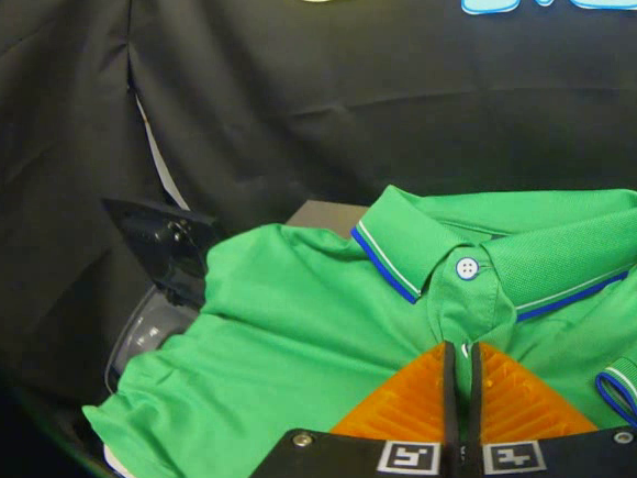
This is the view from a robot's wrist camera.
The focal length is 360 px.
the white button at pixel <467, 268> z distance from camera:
161 mm
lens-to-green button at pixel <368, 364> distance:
no green button visible
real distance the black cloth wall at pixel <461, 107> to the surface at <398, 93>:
138 mm
